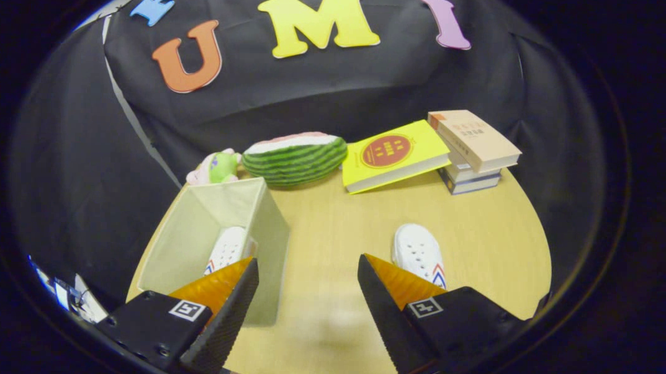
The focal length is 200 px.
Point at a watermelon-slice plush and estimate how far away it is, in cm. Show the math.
Position in the image: (295, 159)
Opposite edges: (245, 168), (347, 150)
Size in pixels = √((347 − 245)² + (168 − 150)²) = 104 px
True size ≈ 27.2 cm
Depth = focal length × true size / size in pixels = 200 × 27.2 / 104 = 52.3 cm
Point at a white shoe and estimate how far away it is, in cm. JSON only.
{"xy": [416, 247], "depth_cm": 28.3}
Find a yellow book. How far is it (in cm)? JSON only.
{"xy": [405, 151], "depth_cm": 43.0}
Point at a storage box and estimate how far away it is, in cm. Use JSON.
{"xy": [212, 207], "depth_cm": 40.4}
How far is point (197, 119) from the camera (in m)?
0.715
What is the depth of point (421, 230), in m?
0.314
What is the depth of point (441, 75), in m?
0.496
